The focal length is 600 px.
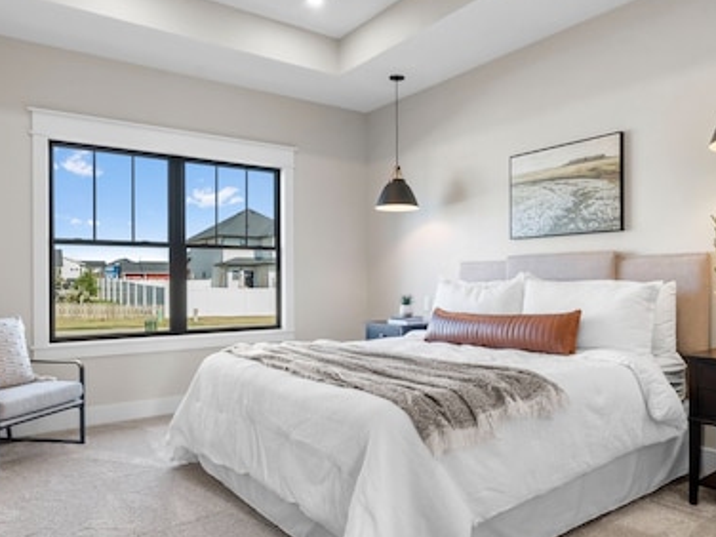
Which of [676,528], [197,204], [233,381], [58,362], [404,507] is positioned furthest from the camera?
[197,204]

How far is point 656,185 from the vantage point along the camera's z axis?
3.46 metres

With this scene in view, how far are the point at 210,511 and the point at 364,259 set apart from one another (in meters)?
3.47

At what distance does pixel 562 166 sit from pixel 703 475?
2.13 metres

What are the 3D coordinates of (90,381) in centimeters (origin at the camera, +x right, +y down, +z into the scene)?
(-197, 86, 475)

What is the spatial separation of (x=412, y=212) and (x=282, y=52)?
172 cm

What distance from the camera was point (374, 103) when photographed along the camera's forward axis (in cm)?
581

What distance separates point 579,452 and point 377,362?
3.38 ft

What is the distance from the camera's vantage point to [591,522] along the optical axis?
8.49 feet

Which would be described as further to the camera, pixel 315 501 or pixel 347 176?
pixel 347 176

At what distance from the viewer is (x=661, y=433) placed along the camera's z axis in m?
2.79

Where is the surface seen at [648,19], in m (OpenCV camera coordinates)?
(1.77, -1.51, 3.50)

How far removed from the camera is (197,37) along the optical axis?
443 centimetres

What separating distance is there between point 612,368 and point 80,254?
13.3ft

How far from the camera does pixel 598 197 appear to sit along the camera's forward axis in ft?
12.3

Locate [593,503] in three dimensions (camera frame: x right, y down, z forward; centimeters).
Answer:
(108, 107, 258)

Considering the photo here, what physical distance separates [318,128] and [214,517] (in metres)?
3.87

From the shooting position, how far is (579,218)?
3.88 metres

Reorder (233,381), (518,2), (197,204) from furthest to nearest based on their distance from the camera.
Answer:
(197,204) > (518,2) > (233,381)

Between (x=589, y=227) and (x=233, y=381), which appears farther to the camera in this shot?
(x=589, y=227)

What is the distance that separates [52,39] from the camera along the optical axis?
4534 mm

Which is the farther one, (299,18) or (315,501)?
(299,18)

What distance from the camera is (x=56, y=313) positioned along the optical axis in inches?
190
